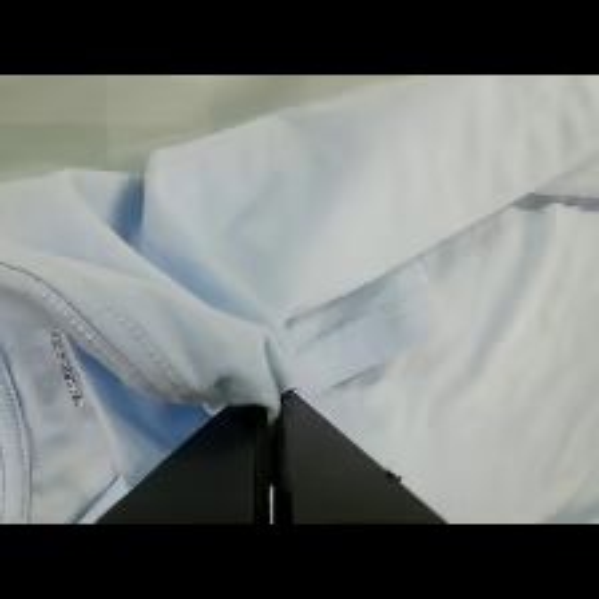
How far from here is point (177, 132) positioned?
0.790ft

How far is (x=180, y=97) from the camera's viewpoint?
239 mm

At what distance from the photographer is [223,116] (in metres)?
0.248

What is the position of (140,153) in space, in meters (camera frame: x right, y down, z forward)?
(-0.051, -0.058, 0.236)

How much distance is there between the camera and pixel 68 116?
0.222m

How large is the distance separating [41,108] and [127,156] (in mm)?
33

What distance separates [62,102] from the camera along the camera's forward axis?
0.723ft

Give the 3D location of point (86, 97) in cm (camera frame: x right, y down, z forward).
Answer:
(-6.7, -7.4, 22.4)

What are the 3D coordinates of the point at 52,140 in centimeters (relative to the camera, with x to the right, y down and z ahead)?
(-7.8, -5.9, 22.1)

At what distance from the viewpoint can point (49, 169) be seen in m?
0.223

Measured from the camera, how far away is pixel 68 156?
225 millimetres

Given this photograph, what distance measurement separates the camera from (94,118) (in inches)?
8.92

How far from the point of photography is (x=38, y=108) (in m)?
0.217
